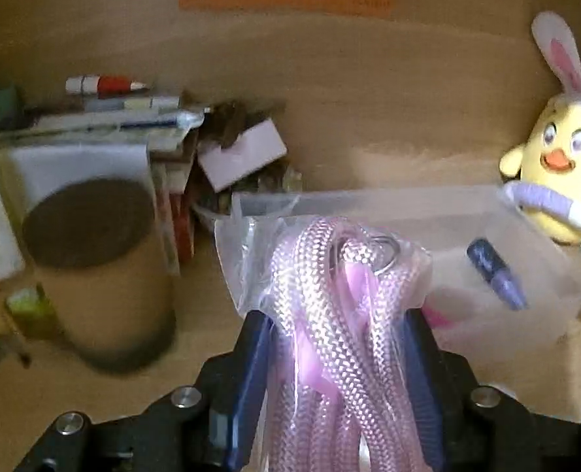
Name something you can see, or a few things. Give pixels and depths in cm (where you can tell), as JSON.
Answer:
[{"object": "clear plastic box", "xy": [521, 255]}, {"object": "brown lidded cup", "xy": [102, 269], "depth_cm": 20.7}]

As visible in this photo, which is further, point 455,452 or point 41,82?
point 41,82

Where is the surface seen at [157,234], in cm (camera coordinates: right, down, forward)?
(-8.6, -0.1, 25.1)

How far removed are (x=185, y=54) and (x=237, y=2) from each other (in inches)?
2.73

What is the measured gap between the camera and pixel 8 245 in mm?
230

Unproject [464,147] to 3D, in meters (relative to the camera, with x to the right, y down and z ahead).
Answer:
(0.217, -0.111, 0.460)

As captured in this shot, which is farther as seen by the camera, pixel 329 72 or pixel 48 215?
pixel 329 72

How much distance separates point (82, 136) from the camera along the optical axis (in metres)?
0.254

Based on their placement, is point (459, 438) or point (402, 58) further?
point (402, 58)

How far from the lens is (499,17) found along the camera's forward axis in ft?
1.177

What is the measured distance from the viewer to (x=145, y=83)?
13.84 inches

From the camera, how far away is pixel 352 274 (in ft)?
0.387

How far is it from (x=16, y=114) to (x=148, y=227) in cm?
21.7

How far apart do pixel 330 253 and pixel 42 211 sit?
0.206 m

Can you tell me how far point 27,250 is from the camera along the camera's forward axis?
7.96 inches

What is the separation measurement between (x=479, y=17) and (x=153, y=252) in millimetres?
400

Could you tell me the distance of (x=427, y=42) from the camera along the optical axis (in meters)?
0.373

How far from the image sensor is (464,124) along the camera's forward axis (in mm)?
440
